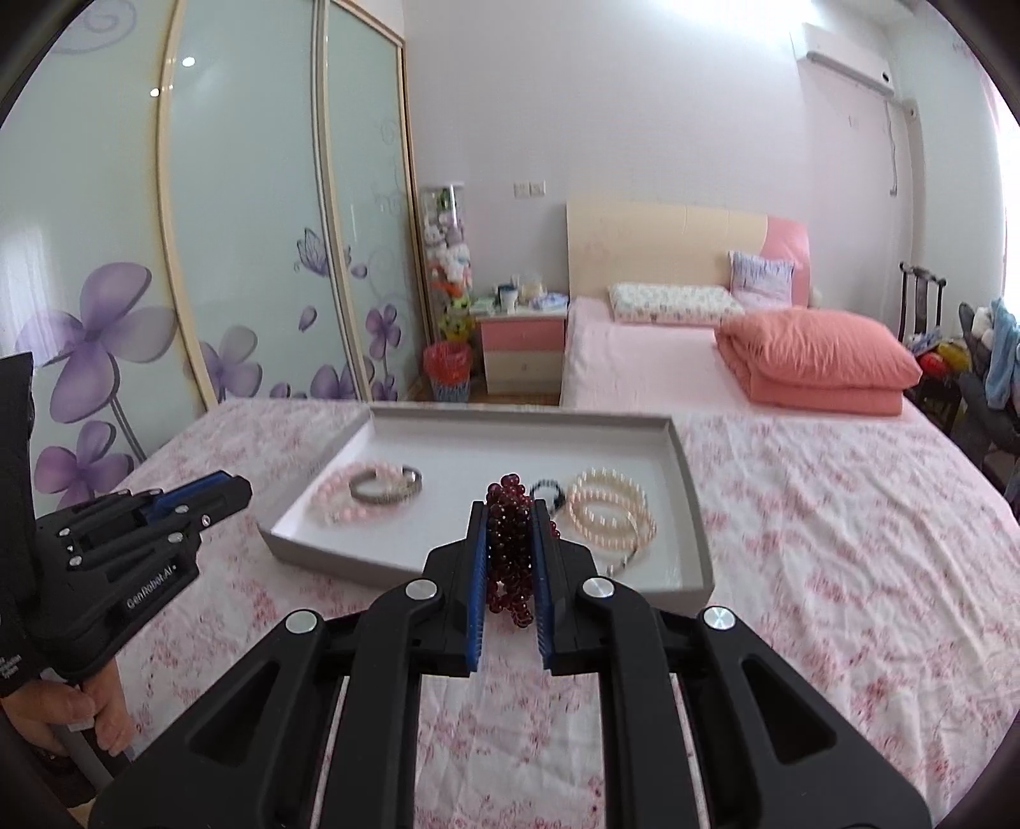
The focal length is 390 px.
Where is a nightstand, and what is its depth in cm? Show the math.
Location: (522, 346)
Endpoints: (520, 308), (522, 393)
Apparent size = sqrt((522 - 520)^2 + (393 - 308)^2) = 85 px
Real size: about 45.5 cm
Depth = focal length * real size / apparent size = 390 * 45.5 / 85 = 208.8 cm
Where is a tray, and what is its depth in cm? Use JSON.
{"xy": [462, 450], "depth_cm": 39.4}
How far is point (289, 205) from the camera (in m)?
1.113
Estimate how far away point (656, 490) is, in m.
0.317
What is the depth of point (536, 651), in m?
0.202
